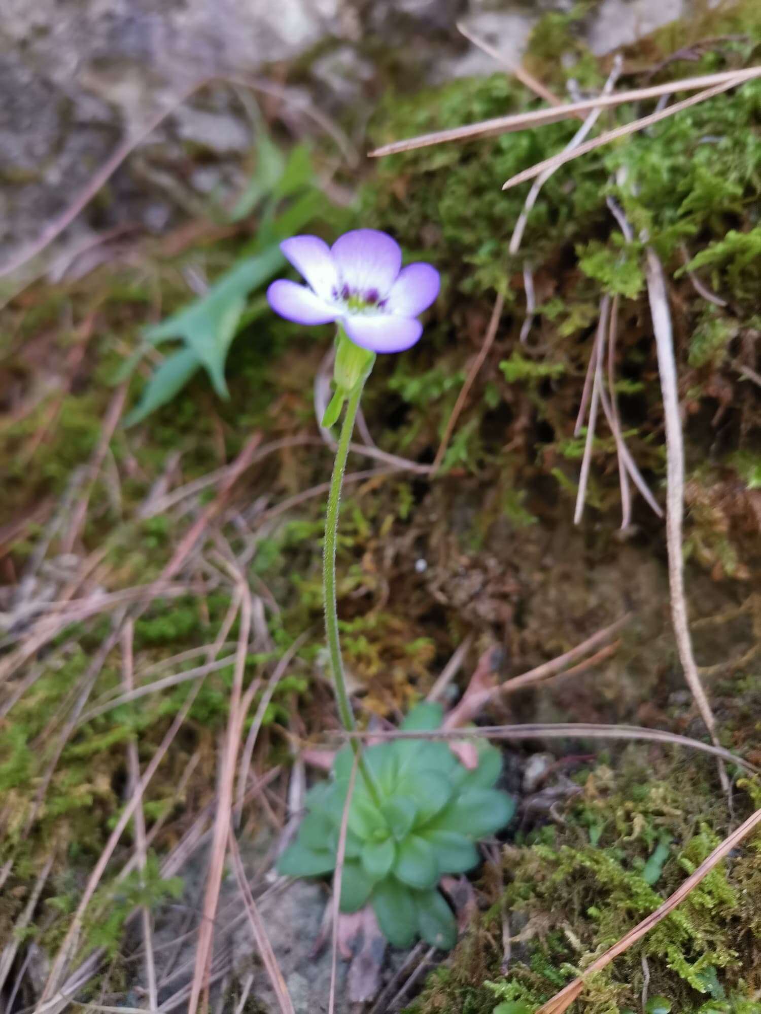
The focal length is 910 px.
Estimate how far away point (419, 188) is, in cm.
17.1
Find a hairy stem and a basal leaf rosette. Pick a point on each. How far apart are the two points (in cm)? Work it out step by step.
Hairy stem: pixel (332, 584), depth: about 12.5 cm
Basal leaf rosette: pixel (402, 829), depth: about 13.7 cm
Offset in the image plane: about 3.9 cm
Depth offset = 13.7 - 12.5 = 1.2 cm
Distance = sqrt(offset in the image plane^2 + depth offset^2) = sqrt(3.9^2 + 1.2^2) = 4.1 cm
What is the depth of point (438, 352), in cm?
17.4
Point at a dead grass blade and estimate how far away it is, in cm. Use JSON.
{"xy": [673, 491], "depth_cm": 13.7}
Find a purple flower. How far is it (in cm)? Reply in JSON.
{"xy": [356, 288], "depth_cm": 12.8}
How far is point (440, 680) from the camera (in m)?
0.163
